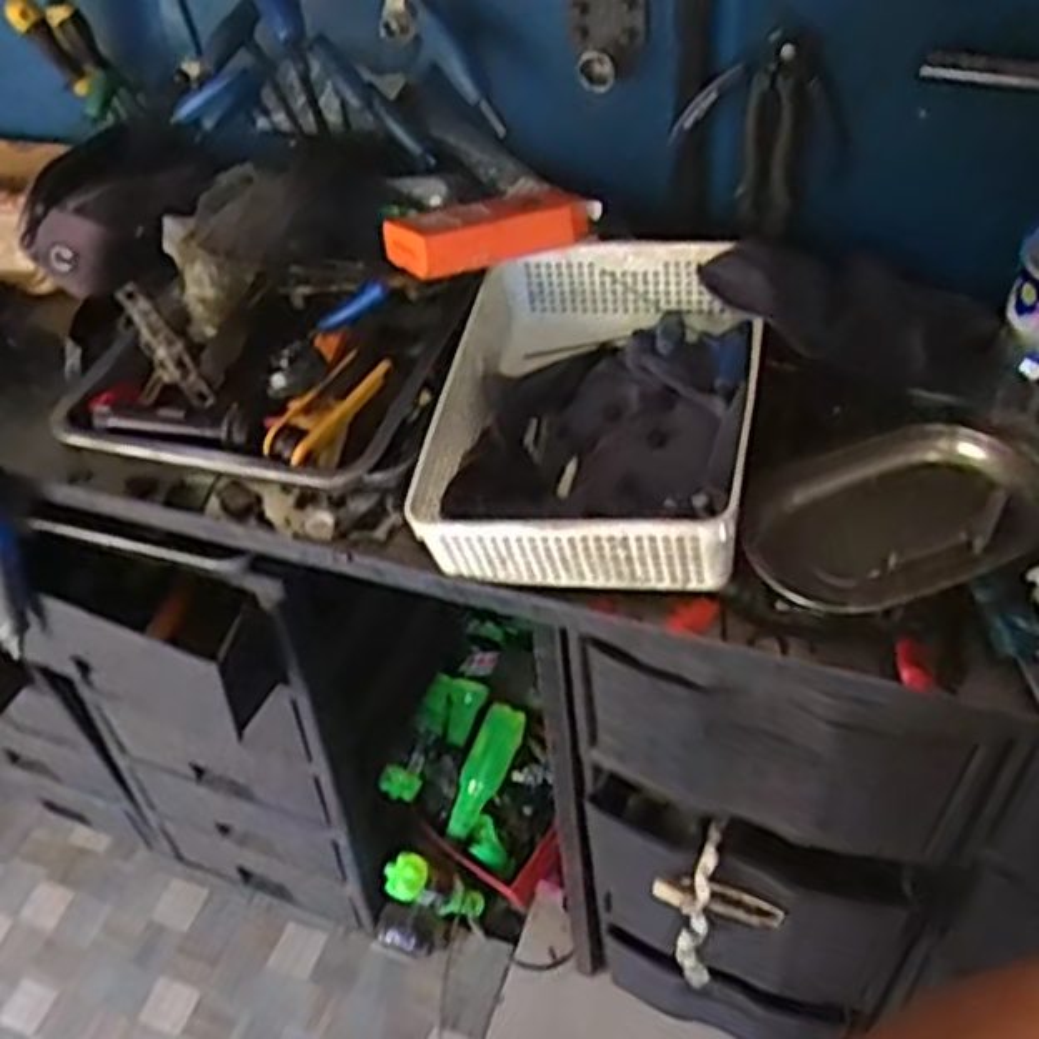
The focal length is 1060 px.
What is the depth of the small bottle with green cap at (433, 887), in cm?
146.3
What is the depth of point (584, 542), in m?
0.85
